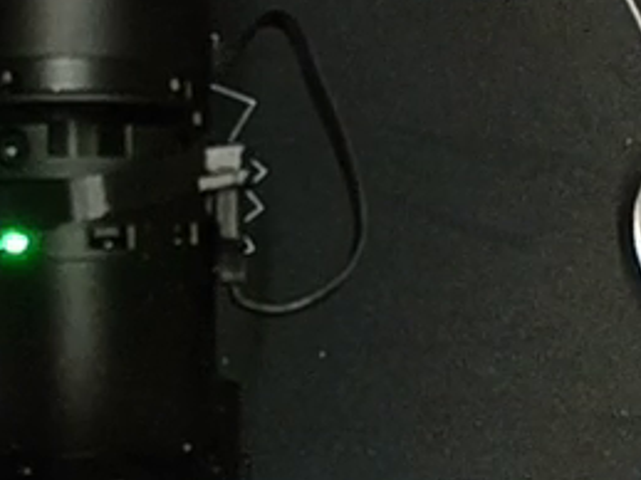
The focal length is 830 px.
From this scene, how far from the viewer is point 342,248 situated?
0.682 ft

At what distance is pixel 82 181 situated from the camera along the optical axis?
0.11m

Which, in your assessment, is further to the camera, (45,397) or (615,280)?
(615,280)

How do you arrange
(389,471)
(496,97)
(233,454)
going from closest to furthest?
(233,454) → (389,471) → (496,97)

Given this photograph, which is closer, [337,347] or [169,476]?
[169,476]

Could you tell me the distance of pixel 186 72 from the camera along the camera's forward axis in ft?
0.42

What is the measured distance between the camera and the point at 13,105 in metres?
0.11

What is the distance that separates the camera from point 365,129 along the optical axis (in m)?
0.22

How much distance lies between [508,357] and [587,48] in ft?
0.29

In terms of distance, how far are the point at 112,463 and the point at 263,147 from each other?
11.8 cm

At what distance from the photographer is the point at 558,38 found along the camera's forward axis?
21.9 centimetres

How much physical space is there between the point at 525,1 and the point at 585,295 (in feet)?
0.28

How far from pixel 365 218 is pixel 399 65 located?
45 millimetres

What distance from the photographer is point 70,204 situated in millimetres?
114

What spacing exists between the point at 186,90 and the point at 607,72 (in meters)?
0.13

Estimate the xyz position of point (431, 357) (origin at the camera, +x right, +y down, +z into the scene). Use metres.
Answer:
(0.026, 0.028, 0.195)

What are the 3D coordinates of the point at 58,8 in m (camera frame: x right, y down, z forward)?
(-0.037, -0.033, 0.111)

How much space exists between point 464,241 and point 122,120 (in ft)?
0.36

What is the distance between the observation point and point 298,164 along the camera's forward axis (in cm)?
21.7

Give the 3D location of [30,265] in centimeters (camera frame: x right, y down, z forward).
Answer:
(-4.1, 0.4, 11.3)

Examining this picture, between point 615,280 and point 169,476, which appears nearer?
point 169,476

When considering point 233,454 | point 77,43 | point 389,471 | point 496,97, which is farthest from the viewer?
point 496,97

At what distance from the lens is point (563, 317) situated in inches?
7.63
